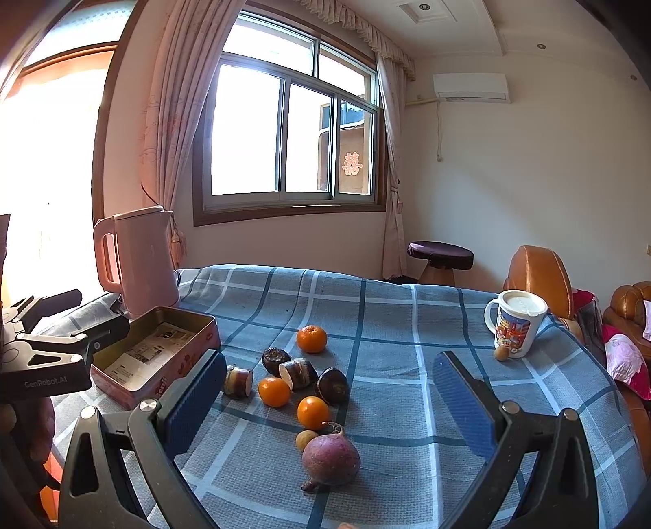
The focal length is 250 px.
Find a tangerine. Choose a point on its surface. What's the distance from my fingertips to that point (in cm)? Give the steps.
Where the fingertips would meet: pixel (330, 349), depth ~ 12.9 cm
Tangerine: pixel (310, 338), depth ~ 37.2 cm
Forward = object depth - fingertip depth = 37.2 - 12.9 = 24.3 cm
Right of the fingertips ~ -2.8 cm
Down from the fingertips ~ 5.2 cm
Distance = sqrt(forward**2 + right**2 + down**2) = sqrt(24.3**2 + (-2.8)**2 + 5.2**2) = 25.0 cm
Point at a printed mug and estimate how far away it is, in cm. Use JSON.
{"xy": [521, 311], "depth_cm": 31.0}
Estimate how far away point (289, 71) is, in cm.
127.7
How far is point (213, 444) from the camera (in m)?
0.201
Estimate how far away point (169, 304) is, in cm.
46.6
